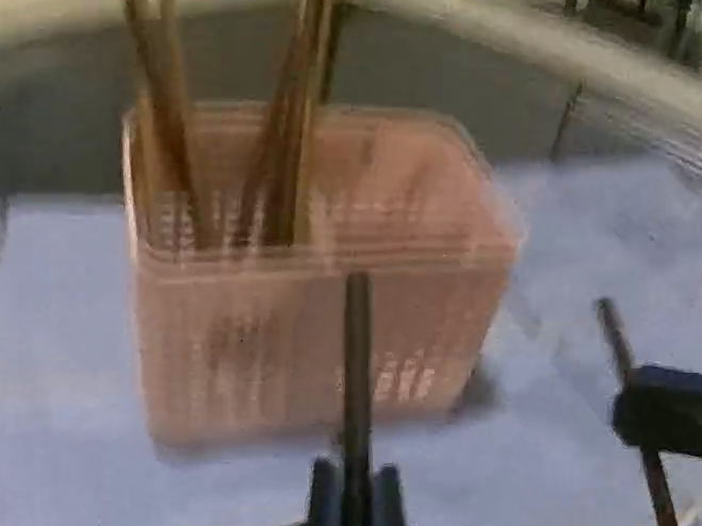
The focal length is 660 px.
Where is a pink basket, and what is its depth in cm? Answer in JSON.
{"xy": [237, 327], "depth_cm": 24.6}
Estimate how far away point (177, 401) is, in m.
0.264
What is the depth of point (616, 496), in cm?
31.4
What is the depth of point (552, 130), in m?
0.778
